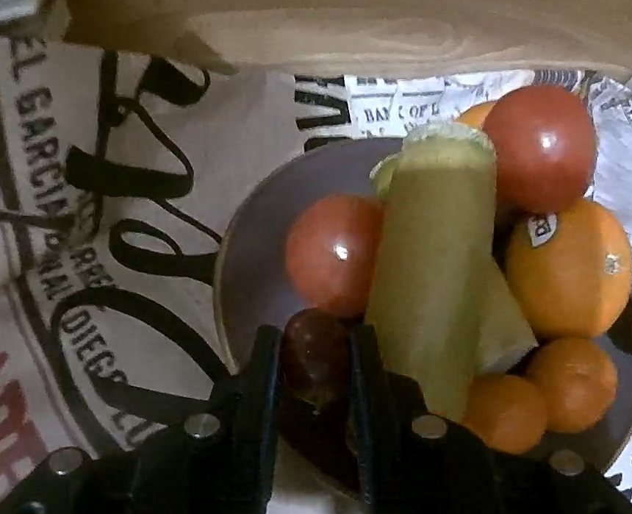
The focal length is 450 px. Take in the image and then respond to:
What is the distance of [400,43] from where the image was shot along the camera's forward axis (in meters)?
0.277

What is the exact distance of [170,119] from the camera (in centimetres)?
19.7

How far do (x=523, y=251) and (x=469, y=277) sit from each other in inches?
1.87

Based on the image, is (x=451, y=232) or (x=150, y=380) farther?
(x=150, y=380)

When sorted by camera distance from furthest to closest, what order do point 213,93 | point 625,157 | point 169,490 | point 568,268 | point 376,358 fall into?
point 625,157
point 213,93
point 568,268
point 376,358
point 169,490

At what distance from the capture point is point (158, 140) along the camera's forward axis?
20.1 centimetres

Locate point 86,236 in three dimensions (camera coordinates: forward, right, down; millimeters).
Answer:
(179, -100, -8)

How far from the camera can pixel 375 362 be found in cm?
10.2

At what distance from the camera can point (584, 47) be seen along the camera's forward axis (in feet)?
1.053

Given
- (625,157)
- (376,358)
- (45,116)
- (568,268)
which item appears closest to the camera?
(376,358)

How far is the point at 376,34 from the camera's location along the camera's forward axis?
26.5 centimetres

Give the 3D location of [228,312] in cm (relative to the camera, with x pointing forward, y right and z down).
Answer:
(15.8, -3.1, 2.0)

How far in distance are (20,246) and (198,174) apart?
10.4 centimetres

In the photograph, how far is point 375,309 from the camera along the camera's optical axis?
13.4 centimetres

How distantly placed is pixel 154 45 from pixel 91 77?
0.106m

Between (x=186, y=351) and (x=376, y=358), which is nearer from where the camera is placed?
(x=376, y=358)

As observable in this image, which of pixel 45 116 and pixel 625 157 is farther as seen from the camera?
pixel 625 157

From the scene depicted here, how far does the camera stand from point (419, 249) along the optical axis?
130mm

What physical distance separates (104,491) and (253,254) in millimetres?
121

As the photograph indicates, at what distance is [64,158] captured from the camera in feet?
0.467

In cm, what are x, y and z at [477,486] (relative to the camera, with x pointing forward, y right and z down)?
(6.5, 2.7, 3.9)

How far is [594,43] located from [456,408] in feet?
1.226

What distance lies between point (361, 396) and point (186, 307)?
106mm
